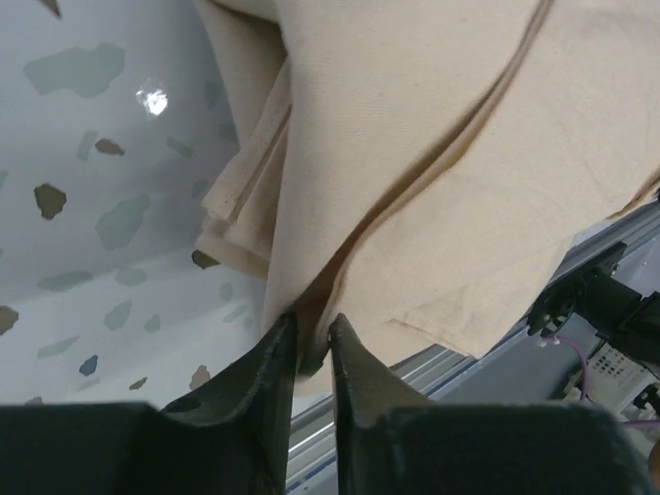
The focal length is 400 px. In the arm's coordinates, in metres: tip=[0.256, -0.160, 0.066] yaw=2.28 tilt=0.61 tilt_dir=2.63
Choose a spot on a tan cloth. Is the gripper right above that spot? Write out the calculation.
Tan cloth: pixel (434, 143)
Spot straight below the gripper: (314, 317)
Gap right in the picture ~ 0.042 m
Gap up in the picture ~ 0.060 m
Picture right, in the arm's axes = (cos(yaw), sin(yaw)) = (cos(2.28), sin(2.28)) = (-0.651, 0.759)
Picture up, in the arm's axes = (-sin(yaw), cos(yaw)) = (-0.759, -0.651)
Move = gap right * picture right + gap up * picture up = 0.042 * (-0.651, 0.759) + 0.060 * (-0.759, -0.651) = (-0.073, -0.007) m
Goal = tip + move = (0.256, -0.160) + (-0.073, -0.007) = (0.183, -0.167) m
Distance to move = sqrt((-0.073)**2 + (-0.007)**2) = 0.073 m
Lined up (within 0.02 m)? 0.073 >= 0.02, so no
